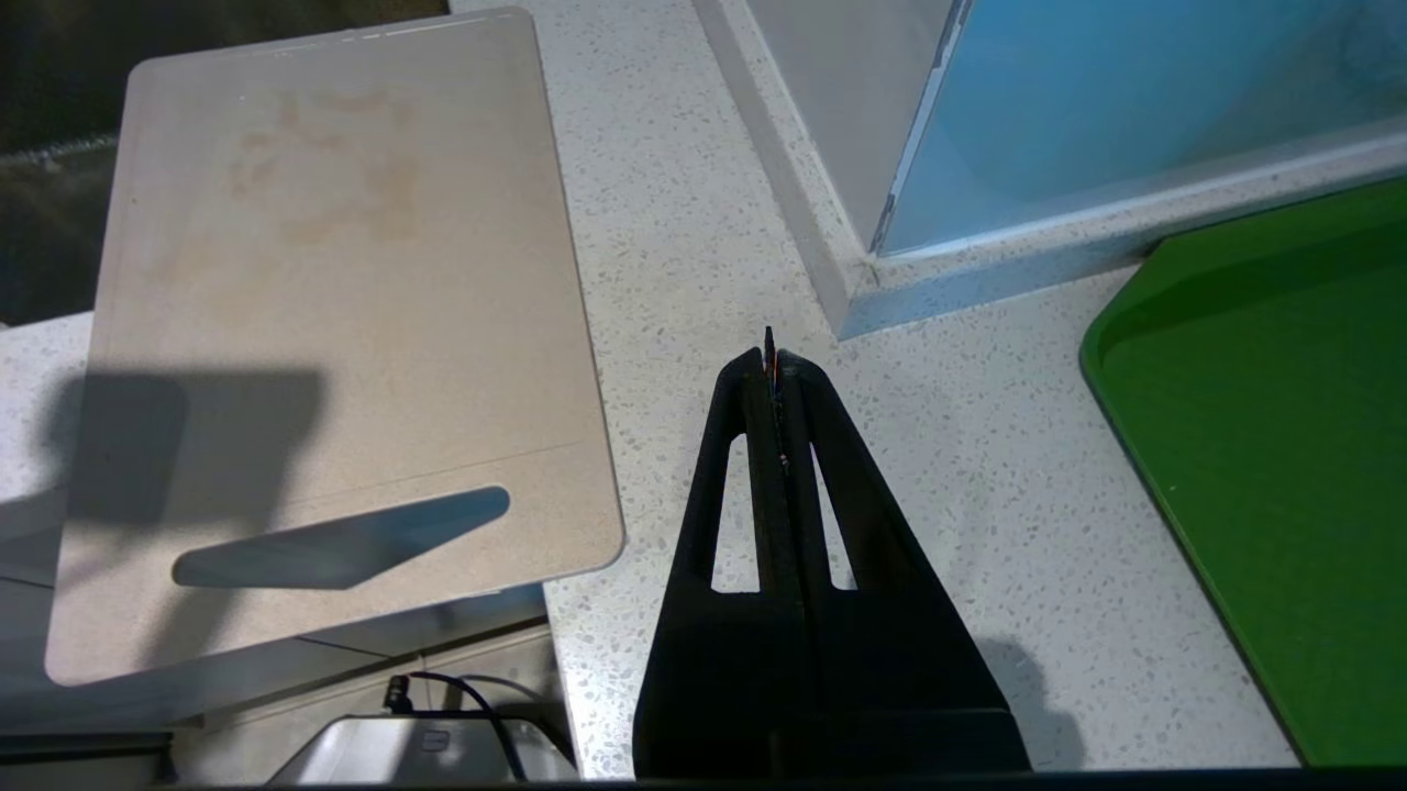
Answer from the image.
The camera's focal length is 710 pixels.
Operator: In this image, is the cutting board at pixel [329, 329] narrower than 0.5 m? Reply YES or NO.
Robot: YES.
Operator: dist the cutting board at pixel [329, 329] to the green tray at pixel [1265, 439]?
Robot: ~0.47 m.
